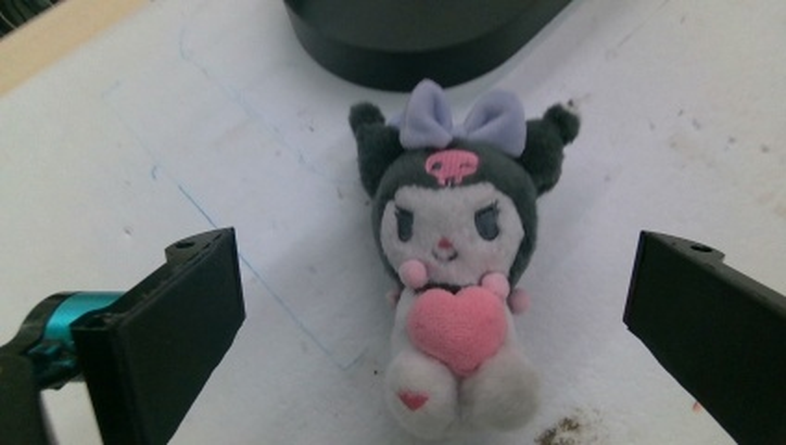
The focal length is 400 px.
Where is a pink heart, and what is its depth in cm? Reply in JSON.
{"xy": [456, 323], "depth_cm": 11.5}
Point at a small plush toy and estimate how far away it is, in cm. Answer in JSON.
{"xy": [456, 178], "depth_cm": 13.3}
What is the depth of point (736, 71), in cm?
20.3
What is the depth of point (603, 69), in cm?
21.0
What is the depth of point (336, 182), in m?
0.197
